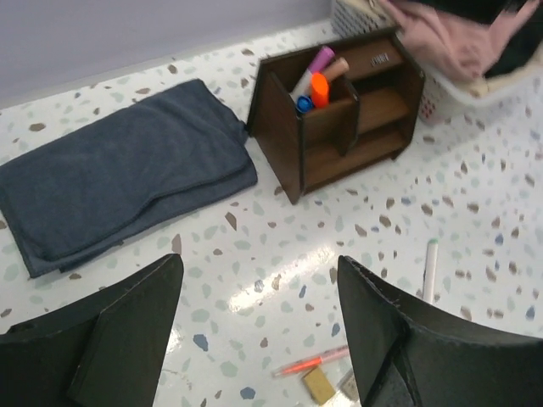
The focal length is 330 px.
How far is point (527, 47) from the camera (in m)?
0.470
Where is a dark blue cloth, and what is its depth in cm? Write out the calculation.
Location: (168, 156)
Edge pixels: (10, 228), (241, 122)
Size in the image = √((241 - 10)² + (228 - 122)²) = 254 px
Real size ≈ 31.0 cm
Depth = focal length · real size / size in the image = 330 · 31.0 / 254 = 40.3 cm
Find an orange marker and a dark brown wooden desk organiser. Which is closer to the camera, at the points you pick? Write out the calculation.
Orange marker: pixel (319, 84), depth ≈ 34.7 cm
Dark brown wooden desk organiser: pixel (344, 140), depth ≈ 41.7 cm
Depths: 34.7 < 41.7
Closer: orange marker
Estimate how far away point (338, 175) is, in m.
0.473
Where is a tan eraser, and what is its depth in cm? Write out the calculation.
Location: (321, 390)
Edge pixels: (309, 392), (328, 380)
Size in the image = √((328 - 309)² + (392 - 380)²) = 22 px
Real size ≈ 2.3 cm
Depth = focal length · real size / size in the image = 330 · 2.3 / 22 = 34.5 cm
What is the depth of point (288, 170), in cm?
41.7
